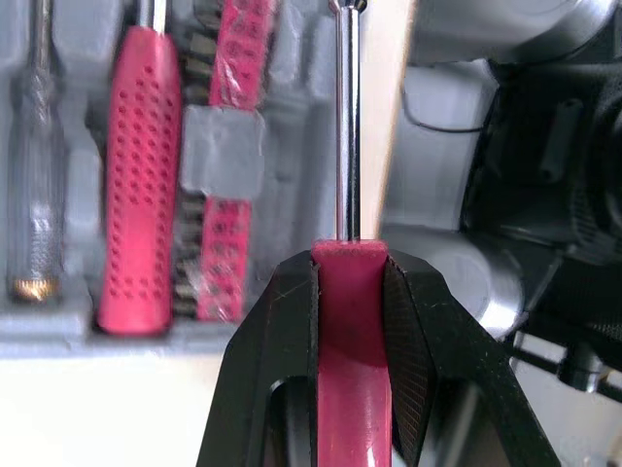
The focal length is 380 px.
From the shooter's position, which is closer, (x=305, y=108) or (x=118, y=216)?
(x=118, y=216)

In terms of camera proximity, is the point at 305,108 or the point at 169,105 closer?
the point at 169,105

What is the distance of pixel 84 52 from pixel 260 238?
8.6cm

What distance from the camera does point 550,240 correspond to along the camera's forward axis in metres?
0.291

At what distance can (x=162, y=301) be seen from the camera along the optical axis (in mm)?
134

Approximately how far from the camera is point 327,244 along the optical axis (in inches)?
3.40

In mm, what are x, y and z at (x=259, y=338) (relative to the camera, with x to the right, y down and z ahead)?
(-9, 18, 64)

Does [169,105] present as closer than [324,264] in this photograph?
No

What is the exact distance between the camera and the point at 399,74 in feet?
0.589

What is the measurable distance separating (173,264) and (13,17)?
0.086 m

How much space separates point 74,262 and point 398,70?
0.516 feet

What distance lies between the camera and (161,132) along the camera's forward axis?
12.6cm

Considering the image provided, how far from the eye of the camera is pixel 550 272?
298 millimetres

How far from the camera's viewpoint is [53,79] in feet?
0.384

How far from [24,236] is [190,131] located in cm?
6.2

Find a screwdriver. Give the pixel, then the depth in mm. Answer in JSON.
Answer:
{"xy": [346, 146], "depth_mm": 91}

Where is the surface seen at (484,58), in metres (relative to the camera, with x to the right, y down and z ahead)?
(0.144, -0.146, 0.319)

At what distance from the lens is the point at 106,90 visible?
124 mm
